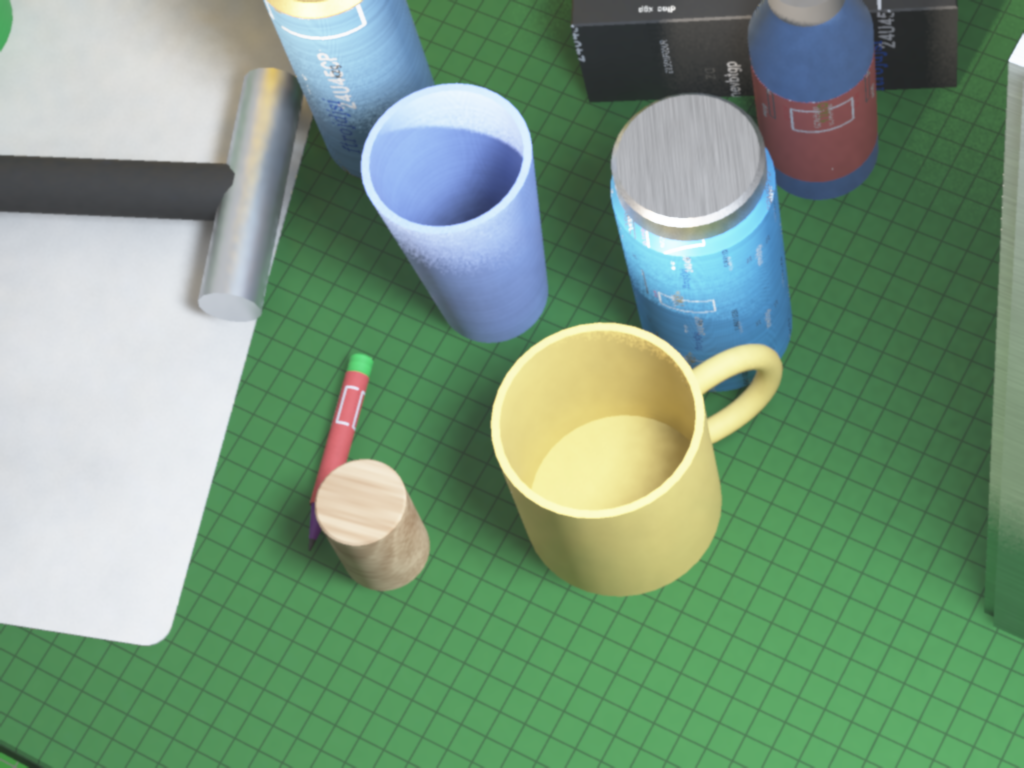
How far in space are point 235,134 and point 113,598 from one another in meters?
0.208

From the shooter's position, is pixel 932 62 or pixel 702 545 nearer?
pixel 702 545

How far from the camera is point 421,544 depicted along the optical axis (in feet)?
3.200

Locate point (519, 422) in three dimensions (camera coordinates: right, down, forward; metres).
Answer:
(0.003, 0.015, 0.951)

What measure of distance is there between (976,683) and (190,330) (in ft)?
1.182

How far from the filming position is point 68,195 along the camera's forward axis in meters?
1.063

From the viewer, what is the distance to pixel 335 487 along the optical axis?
95.2cm

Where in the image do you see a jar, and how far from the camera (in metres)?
(702, 229), 0.879 metres

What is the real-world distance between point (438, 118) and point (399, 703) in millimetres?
229

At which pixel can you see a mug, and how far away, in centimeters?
(618, 448), 99.2 centimeters

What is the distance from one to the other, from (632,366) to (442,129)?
120 mm

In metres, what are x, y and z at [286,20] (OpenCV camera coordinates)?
(-0.088, -0.141, 0.959)

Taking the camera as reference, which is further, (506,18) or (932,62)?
(506,18)

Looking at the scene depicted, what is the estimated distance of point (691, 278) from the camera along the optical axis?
907 mm

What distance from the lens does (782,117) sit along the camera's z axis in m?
0.979

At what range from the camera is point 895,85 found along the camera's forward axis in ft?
3.424

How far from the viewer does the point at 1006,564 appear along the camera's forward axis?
877 mm

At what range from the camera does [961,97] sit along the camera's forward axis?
104.1 cm

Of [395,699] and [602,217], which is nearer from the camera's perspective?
[395,699]
